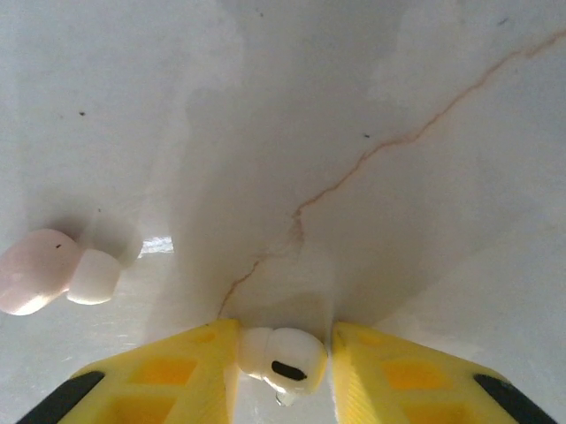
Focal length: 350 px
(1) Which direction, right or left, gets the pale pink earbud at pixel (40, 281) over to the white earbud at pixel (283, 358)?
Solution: right
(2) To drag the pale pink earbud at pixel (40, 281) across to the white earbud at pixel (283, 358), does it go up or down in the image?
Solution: down
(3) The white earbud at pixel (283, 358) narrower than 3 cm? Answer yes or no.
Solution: Yes.
